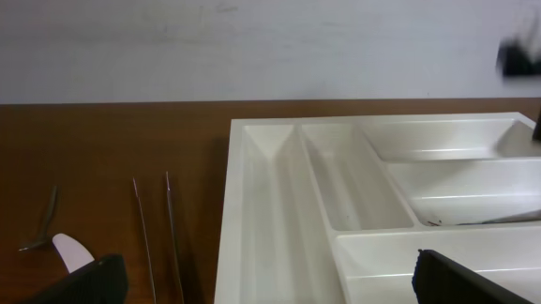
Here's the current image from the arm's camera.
Input: To grab the thin metal utensil at column 41, row 239, do I steer left or right?
Output: left
Input: How far sideways must you move the gripper to be aligned with the white tray at column 343, row 183, in inches?
Output: 3.5 to the right
Input: gripper to the thin steel utensil handle at column 169, row 192: go left or go right?
Output: left
